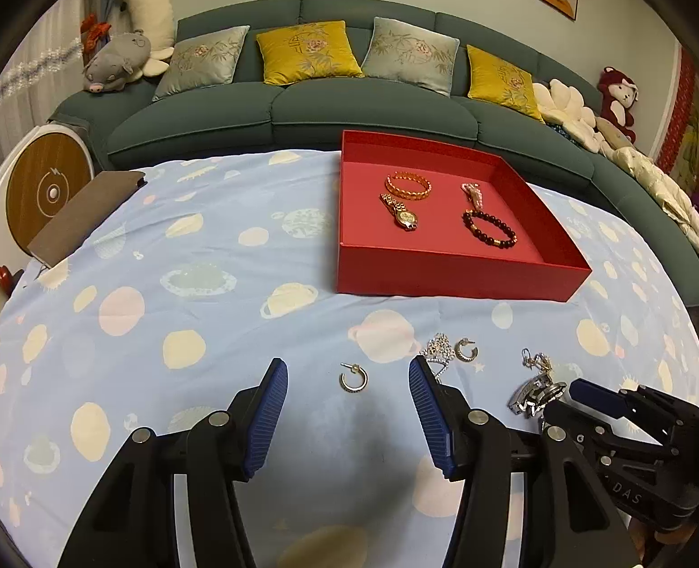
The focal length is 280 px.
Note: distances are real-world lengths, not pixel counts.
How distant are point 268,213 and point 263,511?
25.7 centimetres

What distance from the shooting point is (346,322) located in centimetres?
19.3

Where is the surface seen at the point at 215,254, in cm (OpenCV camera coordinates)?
(-12.0, -2.7, 22.9)

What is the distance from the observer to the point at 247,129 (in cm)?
74.6

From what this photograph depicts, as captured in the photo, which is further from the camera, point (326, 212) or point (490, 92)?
point (490, 92)

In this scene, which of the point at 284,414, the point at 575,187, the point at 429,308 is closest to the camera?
the point at 284,414

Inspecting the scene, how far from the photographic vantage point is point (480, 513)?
40 mm

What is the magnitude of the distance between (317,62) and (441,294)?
3.743 ft

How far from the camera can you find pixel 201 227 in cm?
25.2

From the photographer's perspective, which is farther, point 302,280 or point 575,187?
point 575,187

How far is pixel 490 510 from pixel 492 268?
0.175 metres

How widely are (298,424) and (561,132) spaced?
5.142 ft

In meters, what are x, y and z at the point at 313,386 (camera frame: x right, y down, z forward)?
(-0.022, 0.063, 0.162)

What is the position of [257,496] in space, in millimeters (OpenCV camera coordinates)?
(-50, 114, 113)

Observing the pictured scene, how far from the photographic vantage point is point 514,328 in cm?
20.1

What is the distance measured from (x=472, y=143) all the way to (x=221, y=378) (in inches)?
39.46

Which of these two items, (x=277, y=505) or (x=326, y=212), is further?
(x=326, y=212)

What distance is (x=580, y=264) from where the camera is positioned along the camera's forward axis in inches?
7.95

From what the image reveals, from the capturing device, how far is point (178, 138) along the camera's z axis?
71.2cm

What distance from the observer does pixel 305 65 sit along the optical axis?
2.828ft

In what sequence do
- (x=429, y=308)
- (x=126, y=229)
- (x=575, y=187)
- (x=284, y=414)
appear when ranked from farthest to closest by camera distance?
1. (x=575, y=187)
2. (x=126, y=229)
3. (x=429, y=308)
4. (x=284, y=414)

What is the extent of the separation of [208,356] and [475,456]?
167 mm

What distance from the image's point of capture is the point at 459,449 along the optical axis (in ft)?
0.214
